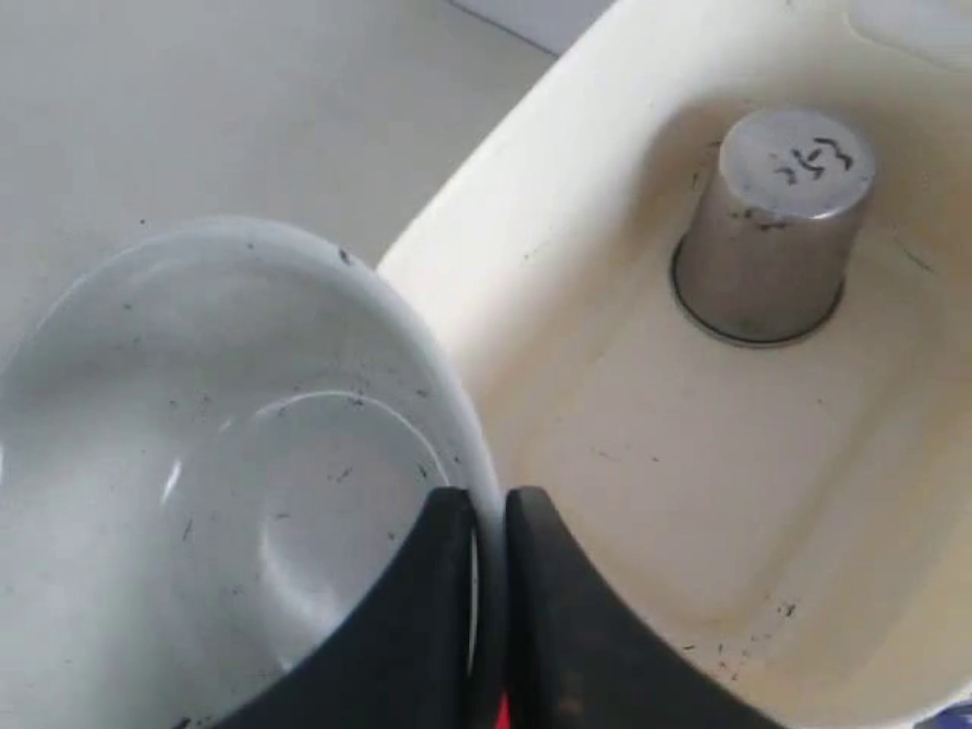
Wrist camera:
To place the cream bin located at (638,441) at the pale bowl located at (211,456), the robot would have to move it horizontally to the left in the image.
The steel cup is placed, relative to the pale bowl located at (211,456), to the right in this shot.
The way the cream bin located at (638,441) must go, vertically in the frame, to land at the steel cup is up.
The vertical direction in the picture that takes the steel cup to the pale bowl located at (211,456) is down.
Pushing the cream bin located at (638,441) to the pale bowl located at (211,456) moves it, in depth from the camera, closer
The depth of the pale bowl located at (211,456) relative to the steel cup, from the camera's perspective: closer.
